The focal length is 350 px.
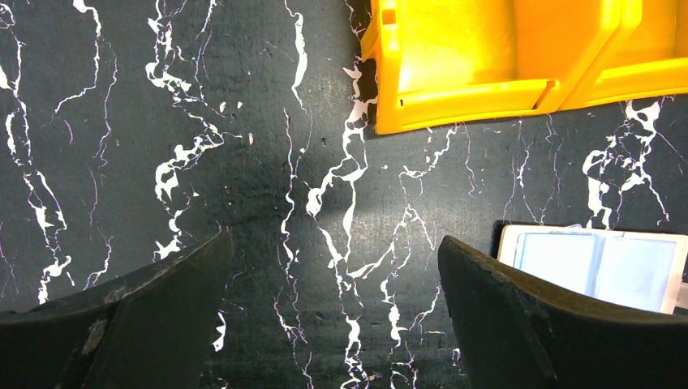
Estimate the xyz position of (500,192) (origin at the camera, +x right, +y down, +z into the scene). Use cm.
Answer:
(12.4, -0.4, 26.6)

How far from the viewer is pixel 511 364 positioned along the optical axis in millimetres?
86

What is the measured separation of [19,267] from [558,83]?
0.384m

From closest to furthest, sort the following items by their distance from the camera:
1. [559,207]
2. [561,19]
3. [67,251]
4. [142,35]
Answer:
1. [561,19]
2. [142,35]
3. [67,251]
4. [559,207]

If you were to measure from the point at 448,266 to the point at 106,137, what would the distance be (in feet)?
0.782

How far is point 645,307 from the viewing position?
286 mm

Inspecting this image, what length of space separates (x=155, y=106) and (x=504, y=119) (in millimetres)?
249

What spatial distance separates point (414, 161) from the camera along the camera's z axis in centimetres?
25.8

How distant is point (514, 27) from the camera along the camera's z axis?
24.2 cm

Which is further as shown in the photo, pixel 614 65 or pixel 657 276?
pixel 657 276

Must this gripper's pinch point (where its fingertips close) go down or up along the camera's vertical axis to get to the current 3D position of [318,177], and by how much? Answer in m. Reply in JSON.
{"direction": "up", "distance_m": 0.033}

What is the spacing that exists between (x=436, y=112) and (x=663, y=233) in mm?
228

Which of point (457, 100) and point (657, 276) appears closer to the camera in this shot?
point (457, 100)

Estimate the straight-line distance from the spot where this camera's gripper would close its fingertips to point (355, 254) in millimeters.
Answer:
121

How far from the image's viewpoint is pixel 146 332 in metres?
0.084

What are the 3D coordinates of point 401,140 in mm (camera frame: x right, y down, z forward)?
(46, -42, 255)

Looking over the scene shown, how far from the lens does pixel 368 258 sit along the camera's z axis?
0.268m

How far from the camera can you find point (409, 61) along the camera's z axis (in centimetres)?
24.2

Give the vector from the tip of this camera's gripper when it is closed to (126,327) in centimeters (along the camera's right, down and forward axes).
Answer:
(-4.4, 1.1, -7.3)

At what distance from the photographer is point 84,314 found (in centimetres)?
6.5

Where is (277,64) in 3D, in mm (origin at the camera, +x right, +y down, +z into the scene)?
(-42, -92, 240)

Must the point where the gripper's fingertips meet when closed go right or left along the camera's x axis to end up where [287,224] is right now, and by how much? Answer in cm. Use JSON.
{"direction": "left", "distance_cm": 3.5}

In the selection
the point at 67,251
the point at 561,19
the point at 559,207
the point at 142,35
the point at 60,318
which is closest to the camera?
the point at 60,318

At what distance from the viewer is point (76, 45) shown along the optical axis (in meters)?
0.229

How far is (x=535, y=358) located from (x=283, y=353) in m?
0.235

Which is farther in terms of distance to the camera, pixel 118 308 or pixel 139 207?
pixel 139 207

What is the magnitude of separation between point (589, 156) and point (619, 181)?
1.33 inches
